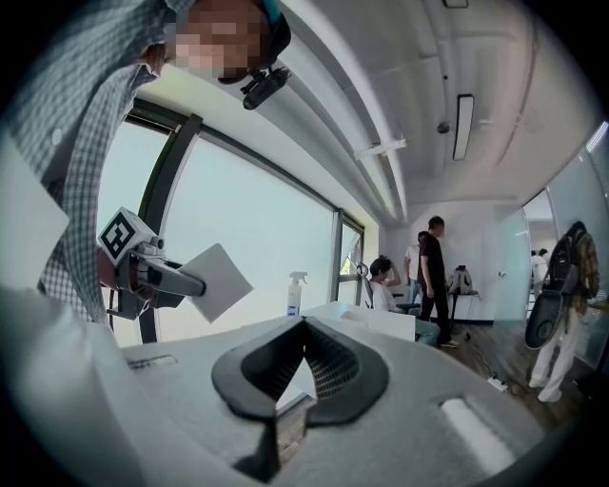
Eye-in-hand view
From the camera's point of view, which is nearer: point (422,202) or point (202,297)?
Point (202,297), I think.
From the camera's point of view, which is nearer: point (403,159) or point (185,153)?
Point (185,153), I think.
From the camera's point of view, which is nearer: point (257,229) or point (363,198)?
Point (257,229), I think.
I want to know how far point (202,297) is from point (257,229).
The distance is about 34.5 inches.
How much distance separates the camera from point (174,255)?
About 24.1 inches.
